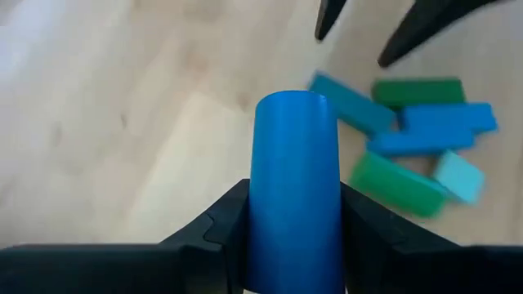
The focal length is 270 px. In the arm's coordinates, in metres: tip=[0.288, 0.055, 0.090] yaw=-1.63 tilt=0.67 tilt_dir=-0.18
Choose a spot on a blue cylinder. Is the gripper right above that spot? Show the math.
Blue cylinder: pixel (295, 264)
Spot straight below the gripper: (288, 195)
Error right in the picture ≈ -0.004 m
Error up in the picture ≈ -0.023 m
Picture right, in the arm's axes = (cos(yaw), sin(yaw)) = (cos(-1.63), sin(-1.63)) = (-0.059, -0.998)
Picture up, in the arm's axes = (-sin(yaw), cos(yaw)) = (0.998, -0.059)
Move = error right × picture right + error up × picture up = -0.004 × (-0.059, -0.998) + (-0.023) × (0.998, -0.059) = (-0.023, 0.005) m
New position = tip + move = (0.288, 0.055) + (-0.023, 0.005) = (0.265, 0.060) m
Length of the move = √((-0.023)² + 0.005²) = 0.024 m
Lined up (within 0.02 m)? 0.024 ≥ 0.02, so no
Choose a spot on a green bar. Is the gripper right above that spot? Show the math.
Green bar: pixel (402, 189)
Spot straight below the gripper: (288, 195)
Error right in the picture ≈ 0.094 m
Error up in the picture ≈ 0.015 m
Picture right, in the arm's axes = (cos(yaw), sin(yaw)) = (cos(-1.63), sin(-1.63)) = (-0.059, -0.998)
Picture up, in the arm's axes = (-sin(yaw), cos(yaw)) = (0.998, -0.059)
Move = error right × picture right + error up × picture up = 0.094 × (-0.059, -0.998) + 0.015 × (0.998, -0.059) = (0.009, -0.095) m
New position = tip + move = (0.288, 0.055) + (0.009, -0.095) = (0.297, -0.040) m
Length of the move = √(0.009² + (-0.095)²) = 0.095 m
Lined up (within 0.02 m)? 0.095 ≥ 0.02, so no
